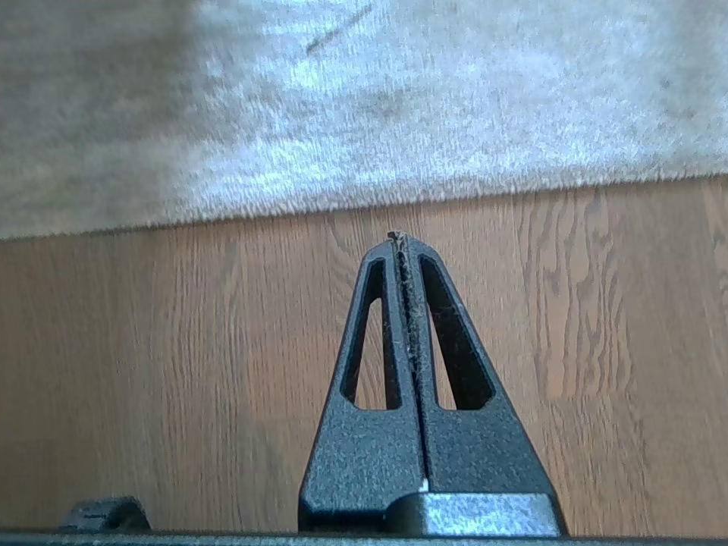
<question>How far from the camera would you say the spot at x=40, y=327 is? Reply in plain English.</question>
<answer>In camera coordinates, the spot at x=40, y=327 has a depth of 65.4 centimetres.</answer>
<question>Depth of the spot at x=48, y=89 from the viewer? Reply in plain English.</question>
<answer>Along the camera's viewing axis, the spot at x=48, y=89 is 69.0 centimetres out.</answer>
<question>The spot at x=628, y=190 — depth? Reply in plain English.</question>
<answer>The estimated depth of the spot at x=628, y=190 from the camera is 64.6 centimetres.</answer>
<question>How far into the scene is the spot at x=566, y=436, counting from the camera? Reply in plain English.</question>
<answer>The distance from the camera to the spot at x=566, y=436 is 59.9 centimetres.</answer>
